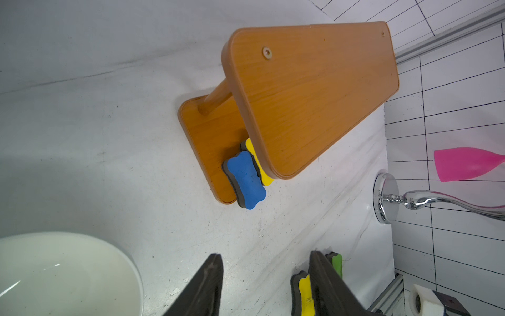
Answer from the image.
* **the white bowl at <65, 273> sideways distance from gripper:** 171 millimeters left
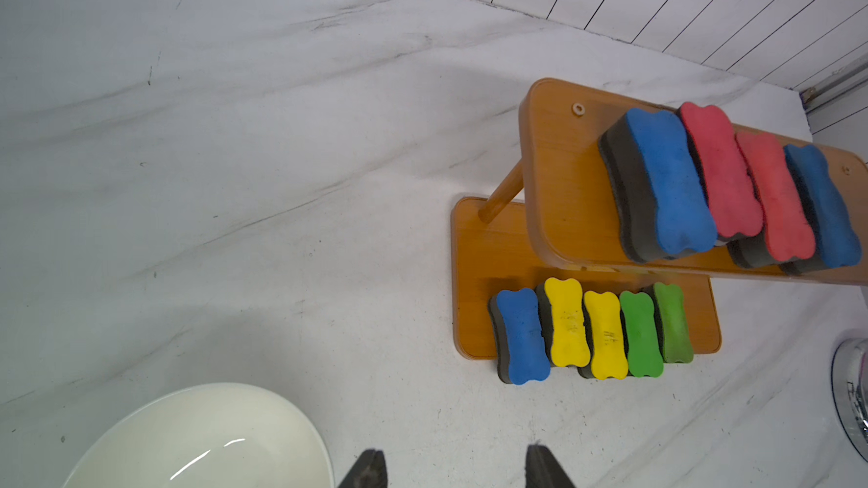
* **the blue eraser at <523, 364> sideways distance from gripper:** 59 millimeters right
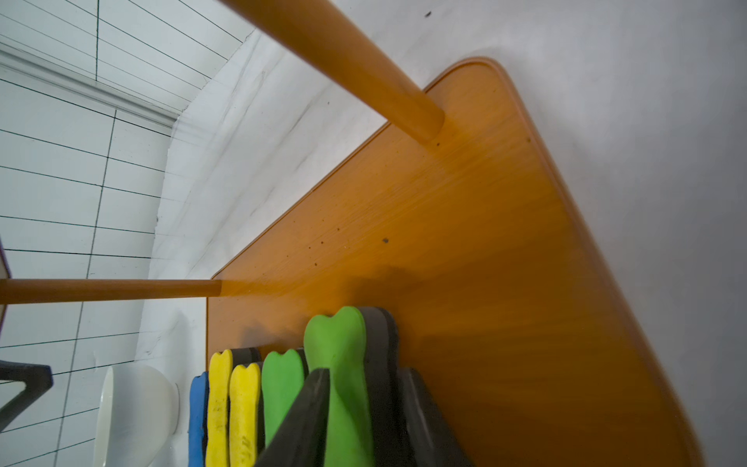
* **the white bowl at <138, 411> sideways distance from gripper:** 238 millimeters left
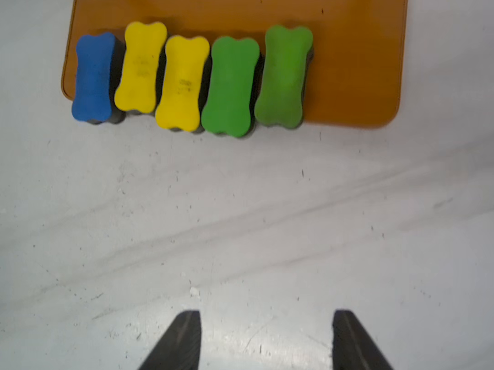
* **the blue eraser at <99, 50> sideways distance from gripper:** 141 millimeters left
